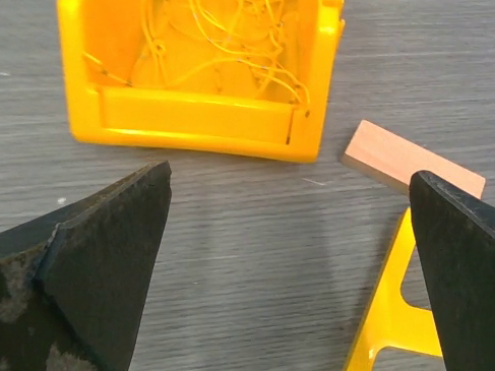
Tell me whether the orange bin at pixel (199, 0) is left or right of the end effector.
left
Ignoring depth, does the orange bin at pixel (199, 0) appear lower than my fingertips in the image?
no
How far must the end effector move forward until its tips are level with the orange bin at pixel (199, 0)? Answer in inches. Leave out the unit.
6.5
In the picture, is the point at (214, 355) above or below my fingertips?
below
